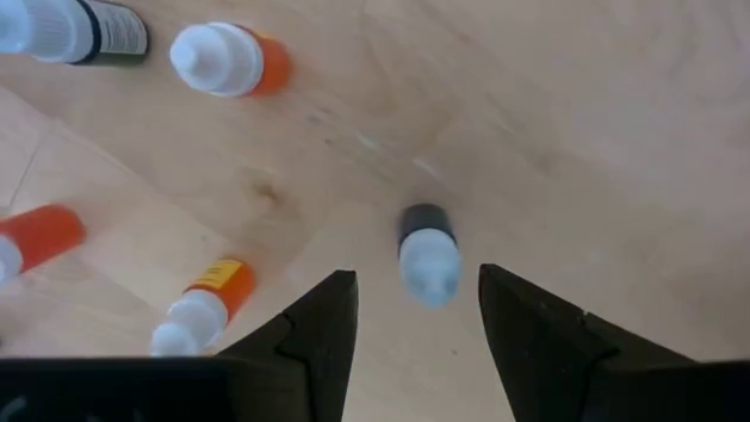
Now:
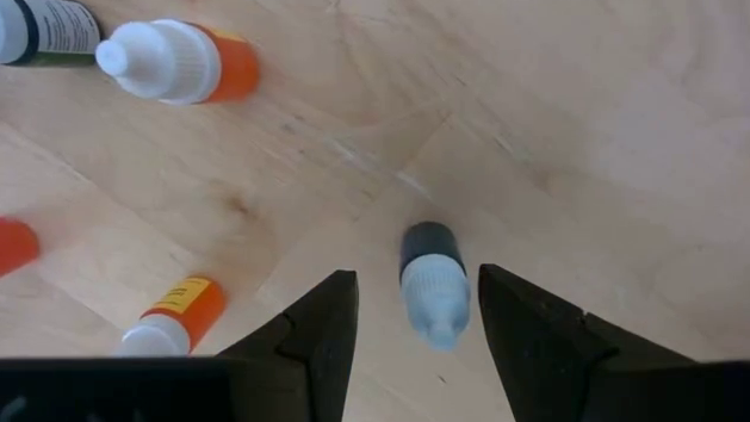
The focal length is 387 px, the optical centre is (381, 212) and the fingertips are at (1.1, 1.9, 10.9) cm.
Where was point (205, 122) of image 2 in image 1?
[240, 115]
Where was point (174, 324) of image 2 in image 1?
[214, 298]
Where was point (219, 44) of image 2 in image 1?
[262, 44]
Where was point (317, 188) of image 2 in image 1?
[340, 175]
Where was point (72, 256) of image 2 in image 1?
[112, 241]
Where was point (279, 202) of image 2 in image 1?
[306, 187]
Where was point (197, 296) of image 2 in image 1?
[231, 274]
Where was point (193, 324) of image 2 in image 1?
[229, 300]
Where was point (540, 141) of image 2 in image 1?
[540, 128]
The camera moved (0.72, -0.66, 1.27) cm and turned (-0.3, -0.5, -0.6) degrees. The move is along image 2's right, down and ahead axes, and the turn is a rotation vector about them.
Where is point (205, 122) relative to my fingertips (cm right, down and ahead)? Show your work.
Match in image 1: (240, 115)
Lens distortion: small
With the camera's turn undone = (240, 115) rotated by (0.3, 0.5, 0.6) degrees = (245, 112)
Shift in x = 245 - 205 = 40 px
Pixels from centre = 245 - 381 = -136 px
Depth = (focal length · move right - pixels from centre · move ahead) / shift = (387 · 0.72 - (-136) · 1.27) / 40 = (278.64 - (-172.72)) / 40 = 451.36 / 40 = 11.3 cm
Right of the camera = (x - centre x) · depth / focal length = (205 - 381) · 11.3 / 387 = -5.1 cm
Down from the camera = (y - centre y) · depth / focal length = (122 - 212) · 11.3 / 387 = -2.6 cm
Offset = (right, down, depth) - fingertips = (-5.1, -2.6, 11.3) - (1.1, 1.9, 10.9) = (-6.2, -4.5, 0.4) cm
Between the fingers? no
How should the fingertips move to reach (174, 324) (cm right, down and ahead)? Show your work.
Match in image 1: (214, 298)
Lens distortion: small
With the camera's turn undone = (214, 298) rotated by (0.3, 0.5, 0.6) degrees = (217, 294)
Shift in x = 217 - 174 = 43 px
Pixels from centre = 217 - 381 = -164 px
Depth = (focal length · move right - pixels from centre · move ahead) / shift = (387 · 0.72 - (-164) · 1.27) / 43 = (278.64 - (-208.28)) / 43 = 486.92 / 43 = 11.3 cm
Right of the camera = (x - centre x) · depth / focal length = (174 - 381) · 11.3 / 387 = -6.0 cm
Down from the camera = (y - centre y) · depth / focal length = (324 - 212) · 11.3 / 387 = 3.3 cm
Offset = (right, down, depth) - fingertips = (-6.0, 3.3, 11.3) - (1.1, 1.9, 10.9) = (-7.1, 1.4, 0.4) cm
Between the fingers? no
